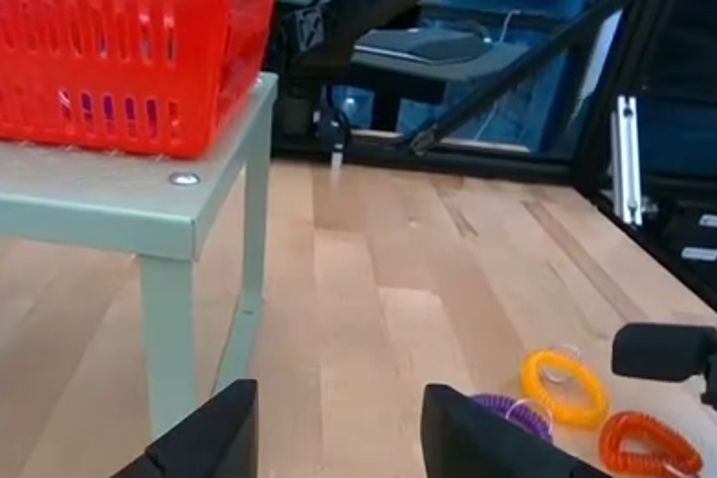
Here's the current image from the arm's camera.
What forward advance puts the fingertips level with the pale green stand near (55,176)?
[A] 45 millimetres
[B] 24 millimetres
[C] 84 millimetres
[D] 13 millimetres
[C] 84 millimetres
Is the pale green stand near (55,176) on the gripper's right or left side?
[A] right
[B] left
[B] left
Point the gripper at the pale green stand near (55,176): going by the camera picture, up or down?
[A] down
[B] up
[B] up
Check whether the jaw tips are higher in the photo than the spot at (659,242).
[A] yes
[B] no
[B] no
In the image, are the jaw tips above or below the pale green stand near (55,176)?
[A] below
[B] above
[A] below
